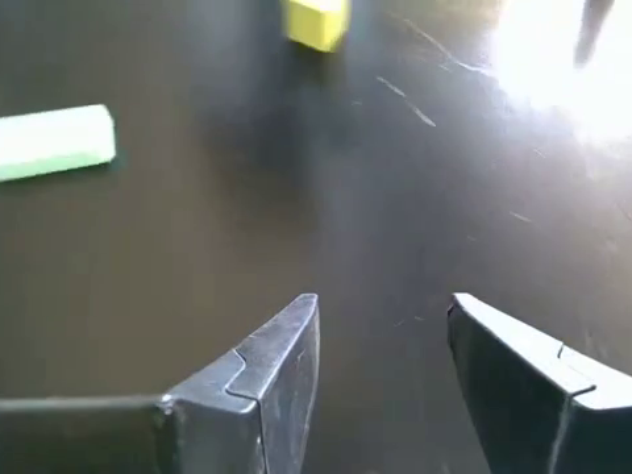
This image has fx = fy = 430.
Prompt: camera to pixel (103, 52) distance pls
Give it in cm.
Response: The camera is 27.8 centimetres from pixel (103, 52).

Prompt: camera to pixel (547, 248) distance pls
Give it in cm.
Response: The camera is 23.2 centimetres from pixel (547, 248).

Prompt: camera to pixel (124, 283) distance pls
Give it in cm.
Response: The camera is 21.8 centimetres from pixel (124, 283).

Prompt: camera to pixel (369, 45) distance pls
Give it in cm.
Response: The camera is 29.0 centimetres from pixel (369, 45).

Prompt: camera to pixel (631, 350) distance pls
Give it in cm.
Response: The camera is 21.0 centimetres from pixel (631, 350).

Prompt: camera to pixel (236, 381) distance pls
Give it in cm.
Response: The camera is 6.4 centimetres from pixel (236, 381).

